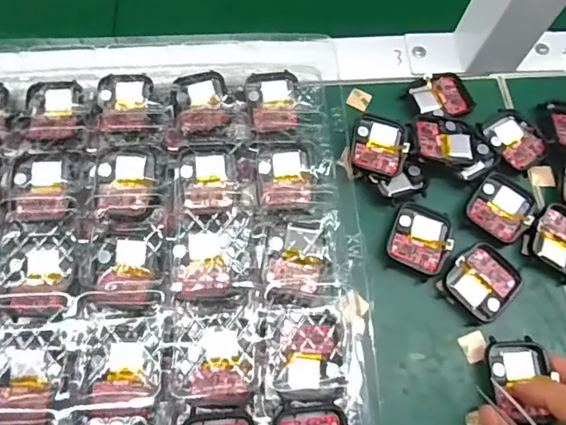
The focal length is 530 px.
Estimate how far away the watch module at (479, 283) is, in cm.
32.6
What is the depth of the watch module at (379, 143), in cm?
35.8
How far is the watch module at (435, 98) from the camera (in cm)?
38.6
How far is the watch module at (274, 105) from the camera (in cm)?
35.6
